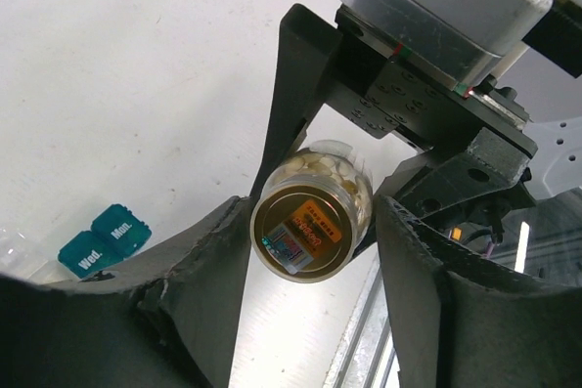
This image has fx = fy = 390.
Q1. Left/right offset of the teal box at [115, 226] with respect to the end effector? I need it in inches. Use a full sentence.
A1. In the left-right direction, the teal box at [115, 226] is displaced from the claw by 6.1 in left.

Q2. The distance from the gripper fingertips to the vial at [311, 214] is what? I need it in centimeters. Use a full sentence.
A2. Measured at the fingertips, my distance to the vial at [311, 214] is 1.0 cm.

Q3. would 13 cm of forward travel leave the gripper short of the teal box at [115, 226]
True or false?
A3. false

